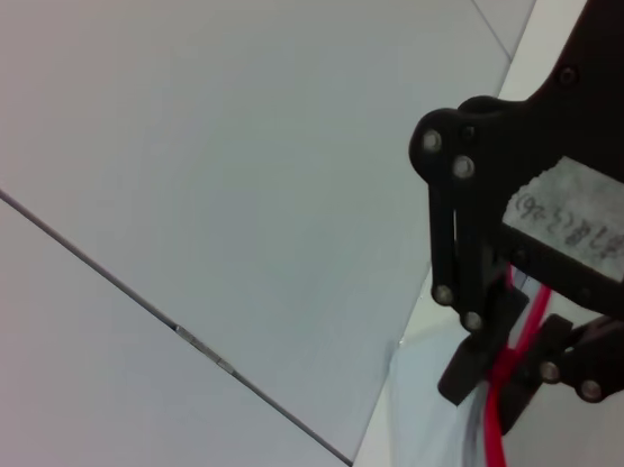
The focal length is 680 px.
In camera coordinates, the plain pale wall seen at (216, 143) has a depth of 38.5 centimeters.
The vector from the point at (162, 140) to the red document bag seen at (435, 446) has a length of 23.8 centimeters.
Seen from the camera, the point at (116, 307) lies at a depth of 33.9 centimeters.
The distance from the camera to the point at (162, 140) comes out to 36.1 centimeters.
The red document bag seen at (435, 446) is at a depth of 41.0 centimeters.
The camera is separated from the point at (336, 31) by 45.7 centimeters.
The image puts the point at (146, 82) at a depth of 35.7 centimeters.
